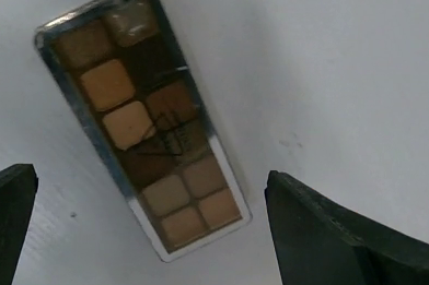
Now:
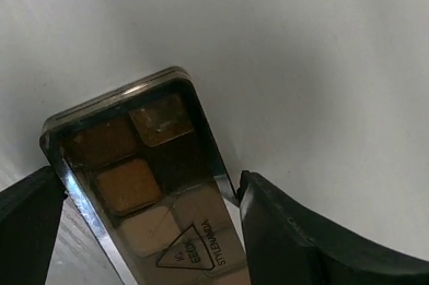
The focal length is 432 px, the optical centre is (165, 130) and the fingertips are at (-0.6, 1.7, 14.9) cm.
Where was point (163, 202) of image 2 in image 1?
[137, 97]
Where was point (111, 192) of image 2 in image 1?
[93, 90]
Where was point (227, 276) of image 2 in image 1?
[195, 165]
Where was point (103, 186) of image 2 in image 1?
[87, 84]
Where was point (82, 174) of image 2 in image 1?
[69, 73]
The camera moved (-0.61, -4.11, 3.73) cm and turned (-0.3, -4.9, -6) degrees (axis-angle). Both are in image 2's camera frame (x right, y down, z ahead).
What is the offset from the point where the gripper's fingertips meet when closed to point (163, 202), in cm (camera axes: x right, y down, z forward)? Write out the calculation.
Match in image 1: (137, 97)
Lens distortion: small
Without the rotation = (137, 97) rotated by (0.3, 4.9, 6) degrees = (178, 94)
Parallax in y = 94 - 202 = -108 px
Pixels from centre = 94 - 130 = -36 px
Depth = (focal length * move down - pixels from centre * move ahead) / parallax = (432 * (-4.11) - (-36) * 3.73) / (-108) = (-1775.52 - (-134.28)) / (-108) = -1641.24 / (-108) = 15.2 cm
Right of the camera = (x - centre x) * depth / focal length = (163 - 165) * 15.2 / 432 = -0.1 cm
Down from the camera = (y - centre y) * depth / focal length = (202 - 130) * 15.2 / 432 = 2.5 cm
Offset = (right, down, depth) - fingertips = (-0.1, 2.5, 15.2) - (-0.6, 1.7, 14.9) = (0.5, 0.8, 0.3) cm
Between the fingers? yes
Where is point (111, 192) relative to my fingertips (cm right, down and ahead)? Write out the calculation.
Match in image 1: (93, 90)
Lens distortion: small
Without the rotation = (93, 90) rotated by (0.3, 4.9, 6) degrees = (135, 83)
Parallax in y = 83 - 192 = -109 px
Pixels from centre = 83 - 130 = -47 px
Depth = (focal length * move down - pixels from centre * move ahead) / parallax = (432 * (-4.11) - (-47) * 3.73) / (-109) = (-1775.52 - (-175.31)) / (-109) = -1600.21 / (-109) = 14.7 cm
Right of the camera = (x - centre x) * depth / focal length = (111 - 165) * 14.7 / 432 = -1.8 cm
Down from the camera = (y - centre y) * depth / focal length = (192 - 130) * 14.7 / 432 = 2.1 cm
Offset = (right, down, depth) - fingertips = (-1.8, 2.1, 14.7) - (-0.6, 1.7, 14.9) = (-1.2, 0.4, -0.2) cm
Between the fingers? yes
